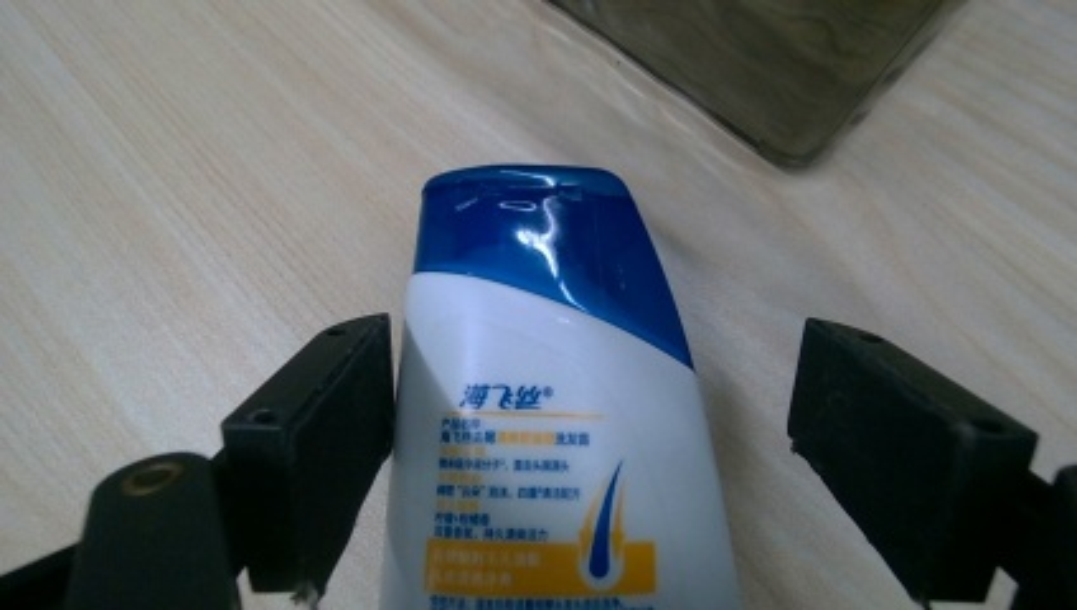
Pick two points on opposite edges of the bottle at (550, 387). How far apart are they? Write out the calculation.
Actual span: about 5.0 cm
Edge pixels: (400, 387), (699, 387)
Span in pixels = 699 - 400 = 299 px
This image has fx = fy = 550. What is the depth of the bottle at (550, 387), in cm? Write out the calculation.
Depth = focal length * actual span / span in pixels = 550 * 5.0 / 299 = 9.2 cm
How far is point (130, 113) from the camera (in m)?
0.15
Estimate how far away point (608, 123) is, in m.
0.14
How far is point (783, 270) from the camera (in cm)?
12.7
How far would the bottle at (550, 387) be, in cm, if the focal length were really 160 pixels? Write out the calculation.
Depth = focal length * actual span / span in pixels = 160 * 5.0 / 299 = 2.7 cm
